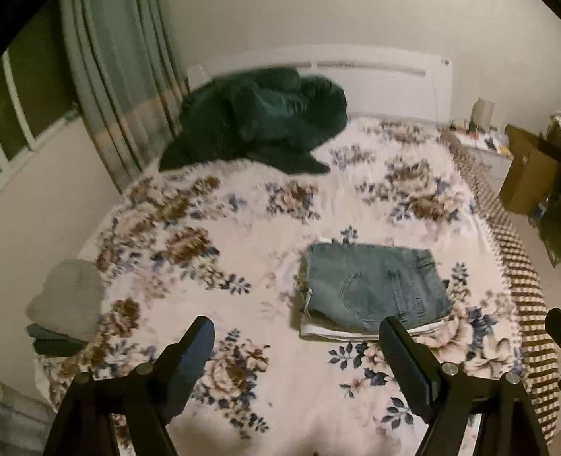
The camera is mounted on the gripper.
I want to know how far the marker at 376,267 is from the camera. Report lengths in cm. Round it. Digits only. No marker in view.
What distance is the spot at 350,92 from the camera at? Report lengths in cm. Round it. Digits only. 139
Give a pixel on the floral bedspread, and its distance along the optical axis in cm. 222,228, 78 centimetres
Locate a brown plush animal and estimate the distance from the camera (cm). Brown plush animal not visible.
